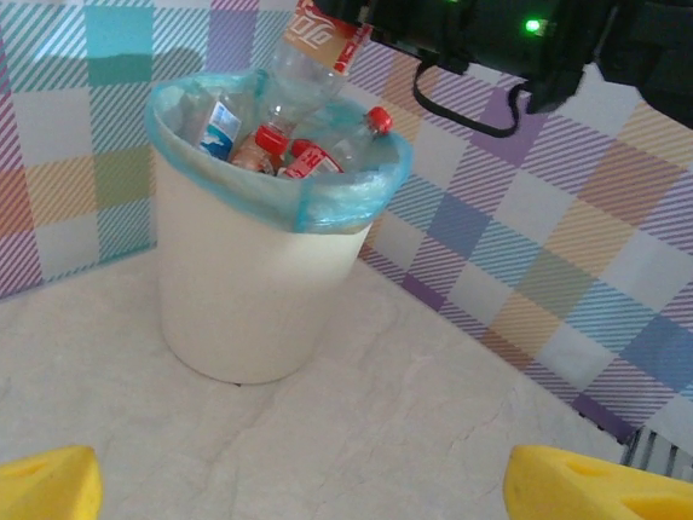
Input: Along the direction of approach, how far does the orange label at pixel <313, 34> lie ahead of the tips? Report lengths in millimetres. Just the number.
Output: 330
Input: Which horizontal and vertical shift centers the end effector on the orange label at pixel <313, 34>? Report lengths in millimetres.
Output: right by 11, then up by 90
Input: would 600 mm of forward travel leave the gripper short of the white bin at pixel <240, 278>
Reply YES or NO.
Output: NO
Input: Tell me which way, left or right, the TCP should go for the white bin at pixel <240, 278>.
Output: left
